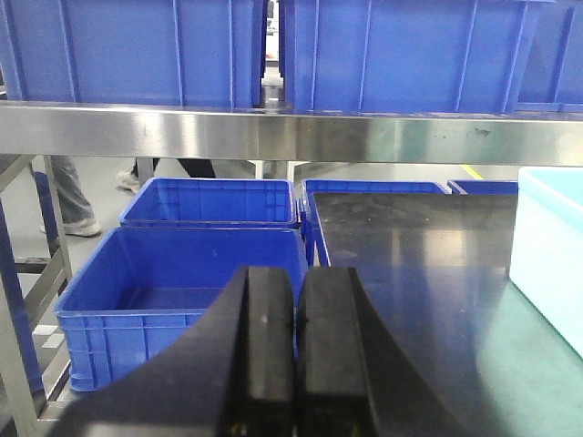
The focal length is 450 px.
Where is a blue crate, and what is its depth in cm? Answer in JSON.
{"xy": [148, 282], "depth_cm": 98.5}
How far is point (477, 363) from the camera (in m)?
0.316
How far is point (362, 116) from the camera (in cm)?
57.4
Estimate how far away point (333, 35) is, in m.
0.585
